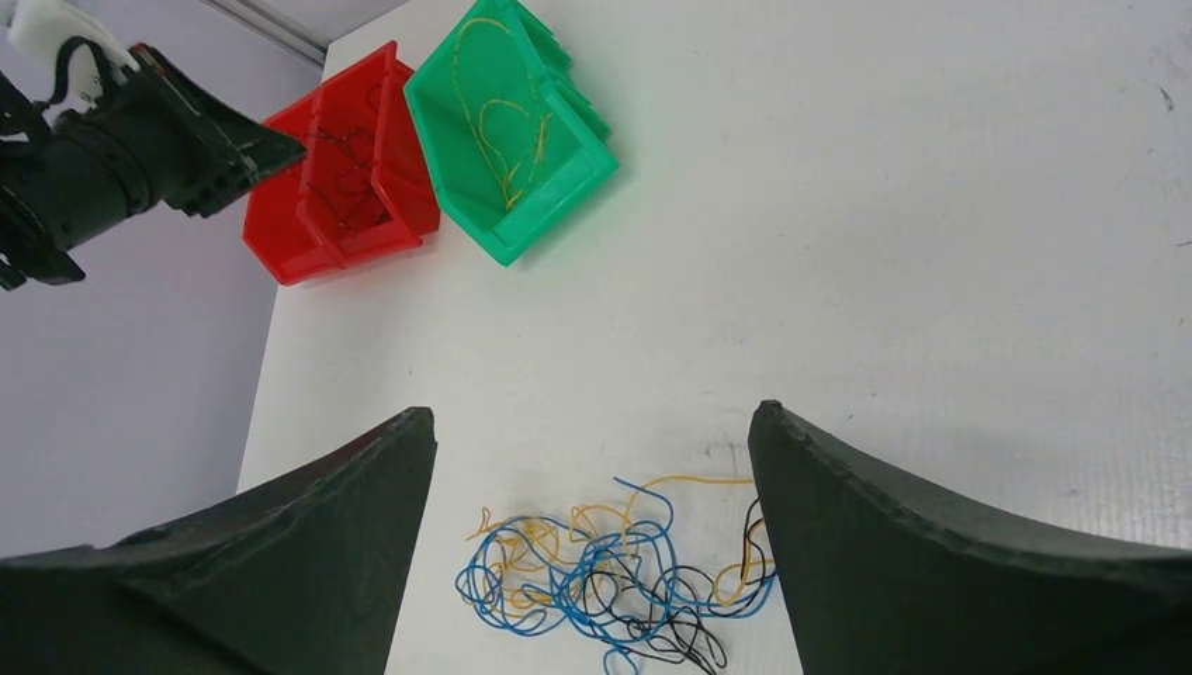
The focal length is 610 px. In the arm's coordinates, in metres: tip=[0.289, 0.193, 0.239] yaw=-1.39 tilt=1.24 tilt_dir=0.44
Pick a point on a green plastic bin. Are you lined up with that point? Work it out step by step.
Green plastic bin: at (510, 127)
Where the gripper would land if lowered straight down: (835, 458)
Gap right in the image ≈ -0.220 m
Gap up in the image ≈ 0.277 m
Image right, in the arm's axes = (cos(yaw), sin(yaw)) = (cos(-1.39), sin(-1.39)) = (0.180, -0.984)
Image up, in the arm's axes = (-sin(yaw), cos(yaw)) = (0.984, 0.180)
Move = gap right · image right + gap up · image up = -0.220 · (0.180, -0.984) + 0.277 · (0.984, 0.180) = (0.233, 0.266) m
New position = tip + move = (0.289, 0.193) + (0.233, 0.266) = (0.522, 0.459) m
Distance to move = √(0.233² + 0.266²) = 0.354 m
Lined up (within 0.02 m)? 0.354 ≥ 0.02, so no
